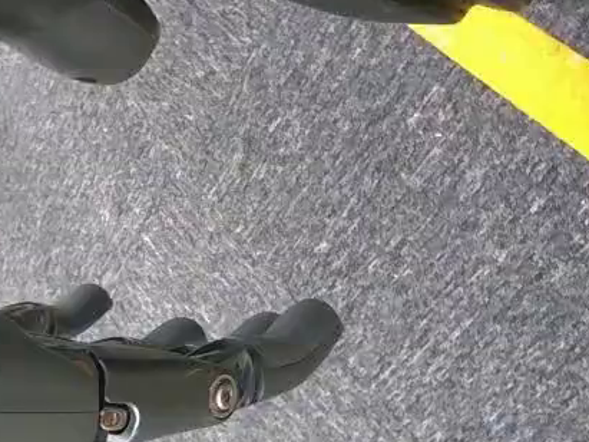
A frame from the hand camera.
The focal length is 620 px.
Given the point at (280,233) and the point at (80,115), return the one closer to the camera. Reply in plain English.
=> It's the point at (280,233).
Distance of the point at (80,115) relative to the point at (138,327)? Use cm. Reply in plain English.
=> Just about 48.7 centimeters.
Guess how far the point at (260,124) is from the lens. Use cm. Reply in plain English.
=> Maybe 99.8 centimeters.
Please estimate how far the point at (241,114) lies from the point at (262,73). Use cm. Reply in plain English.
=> That's roughly 7.5 centimeters.
